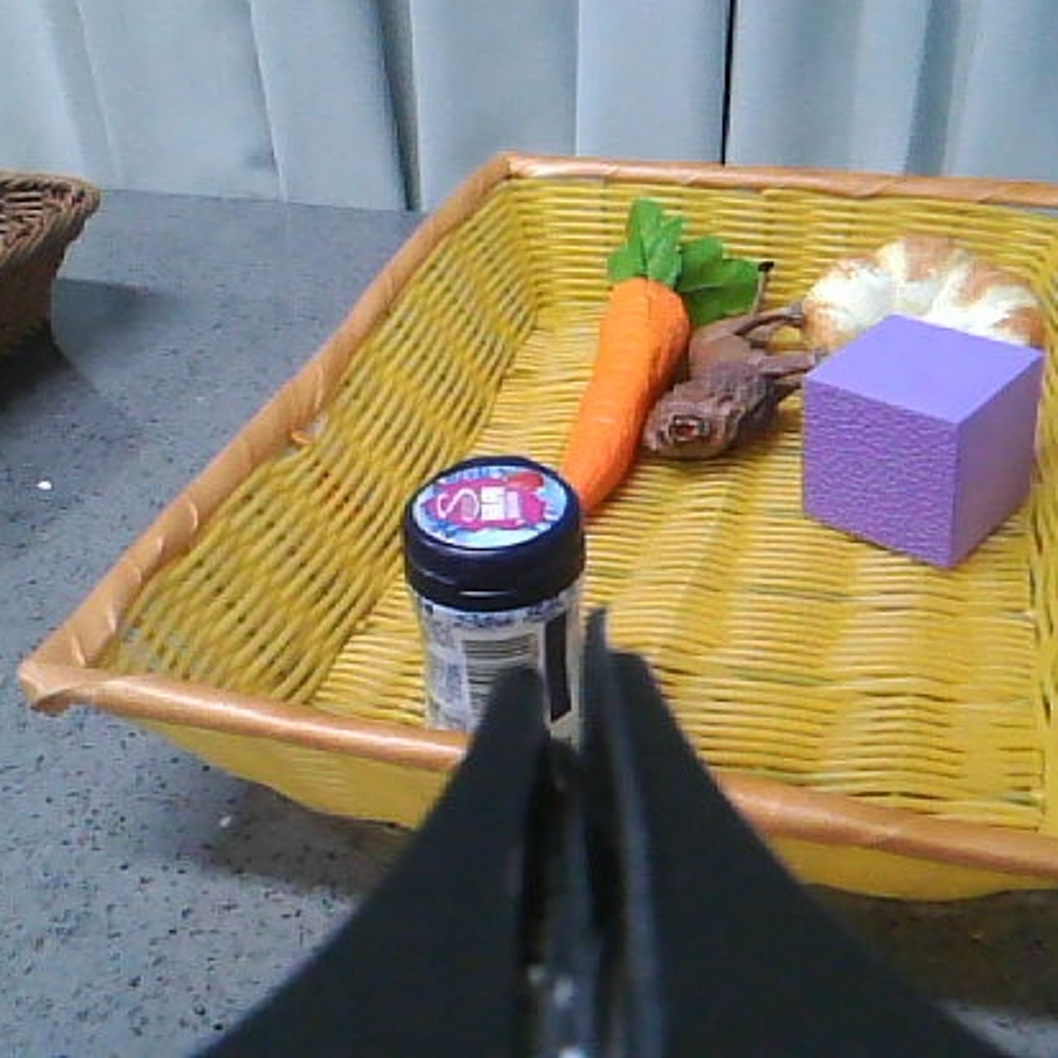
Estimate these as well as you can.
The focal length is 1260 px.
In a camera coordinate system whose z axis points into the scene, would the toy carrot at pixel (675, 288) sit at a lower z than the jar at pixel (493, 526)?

No

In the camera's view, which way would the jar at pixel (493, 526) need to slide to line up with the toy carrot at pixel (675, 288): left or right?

Right

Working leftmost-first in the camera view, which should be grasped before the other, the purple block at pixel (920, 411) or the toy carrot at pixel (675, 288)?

The toy carrot

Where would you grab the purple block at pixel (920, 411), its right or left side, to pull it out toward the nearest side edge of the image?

Right

